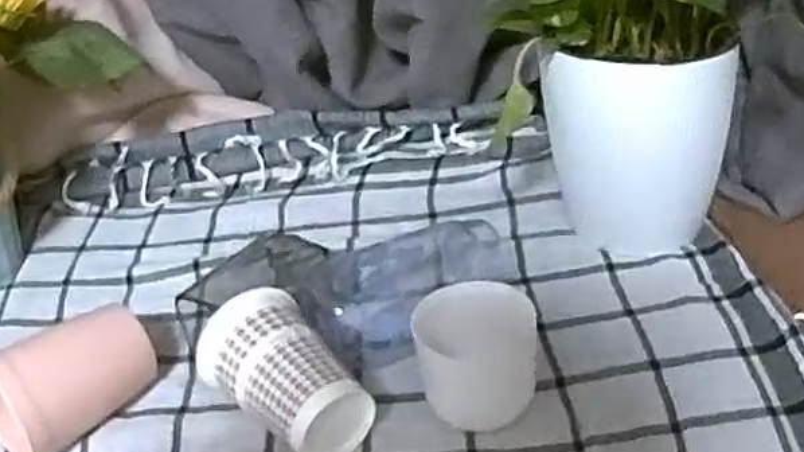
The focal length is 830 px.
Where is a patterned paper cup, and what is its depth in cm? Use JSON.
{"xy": [289, 373], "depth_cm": 43.6}
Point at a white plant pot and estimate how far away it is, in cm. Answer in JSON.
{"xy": [639, 162], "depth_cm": 52.9}
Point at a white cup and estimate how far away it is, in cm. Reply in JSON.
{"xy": [473, 357], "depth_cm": 42.0}
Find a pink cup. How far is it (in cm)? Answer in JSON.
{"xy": [67, 384], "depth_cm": 44.9}
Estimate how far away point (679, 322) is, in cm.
51.5
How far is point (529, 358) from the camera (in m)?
0.440
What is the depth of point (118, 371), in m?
0.477
